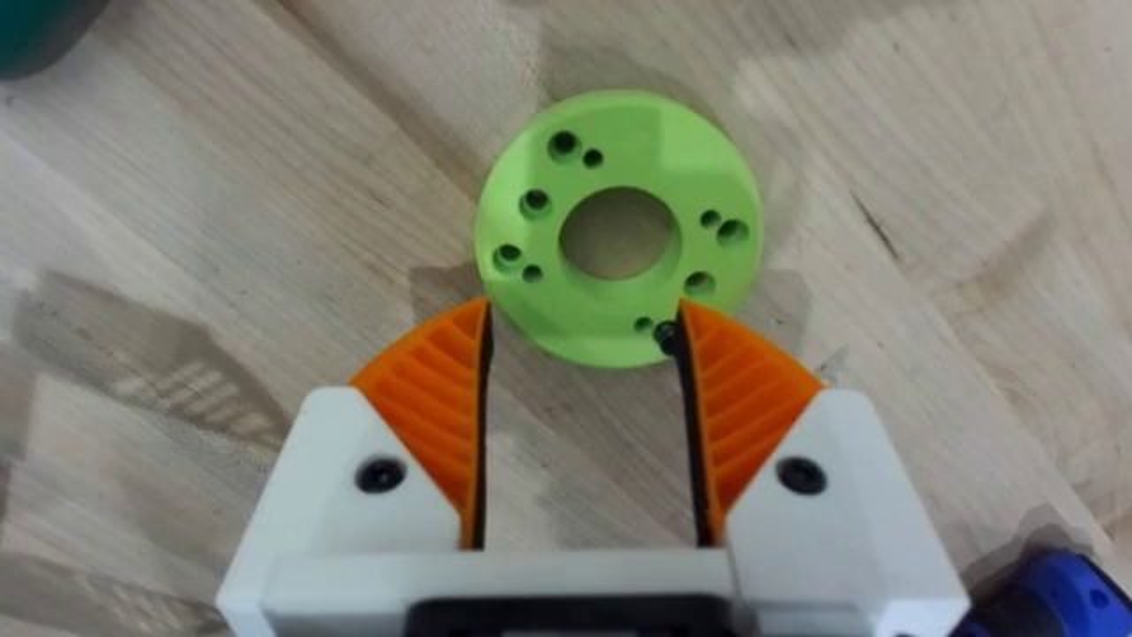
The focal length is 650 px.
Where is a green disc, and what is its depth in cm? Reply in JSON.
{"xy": [614, 138], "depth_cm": 18.3}
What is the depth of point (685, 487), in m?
0.264
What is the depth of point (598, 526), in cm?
27.2
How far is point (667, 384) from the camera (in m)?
0.242
